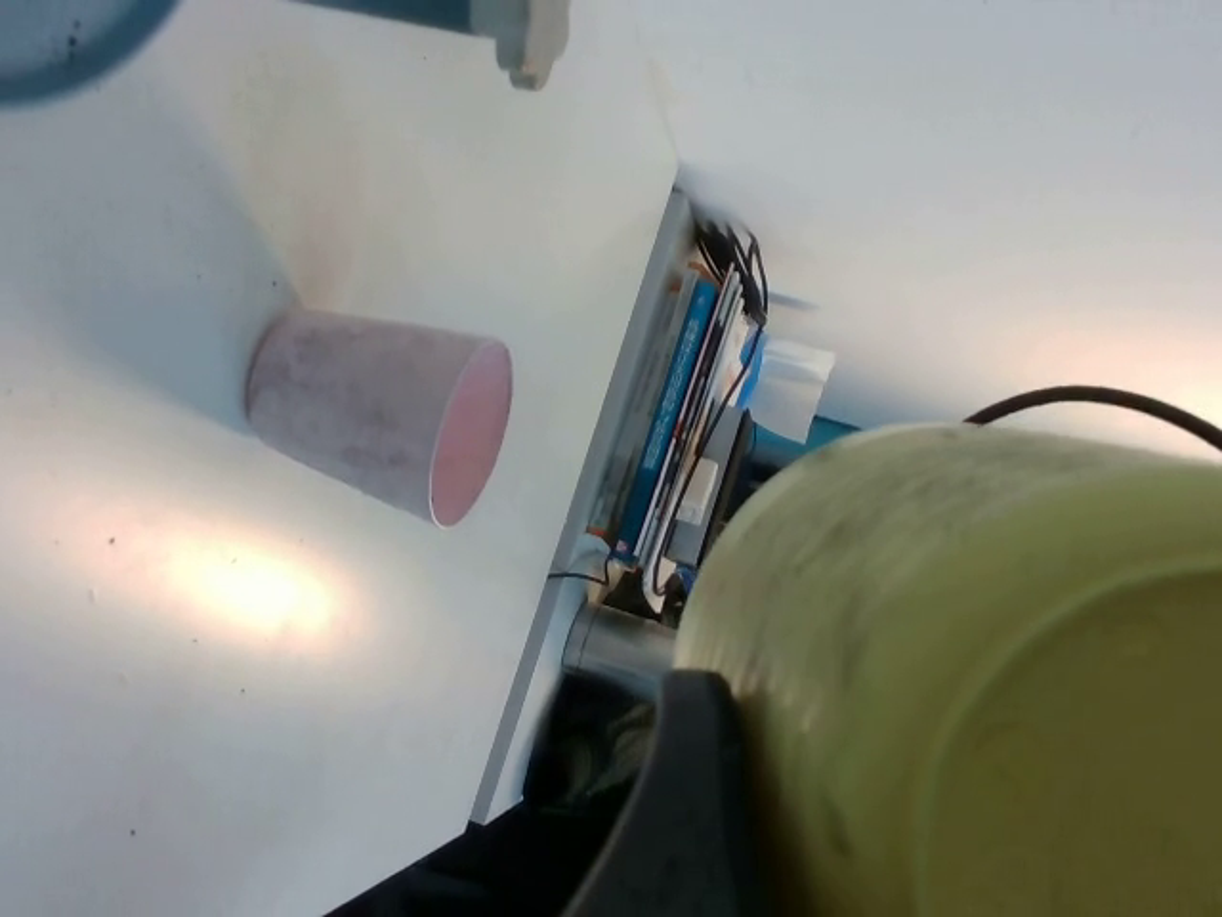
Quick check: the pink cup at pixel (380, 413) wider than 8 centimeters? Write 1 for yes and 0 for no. 0
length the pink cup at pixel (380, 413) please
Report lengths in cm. 10.8 centimeters
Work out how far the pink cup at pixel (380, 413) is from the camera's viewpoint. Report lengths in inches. 16.8 inches
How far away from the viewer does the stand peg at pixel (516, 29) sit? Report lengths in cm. 24.9 centimeters
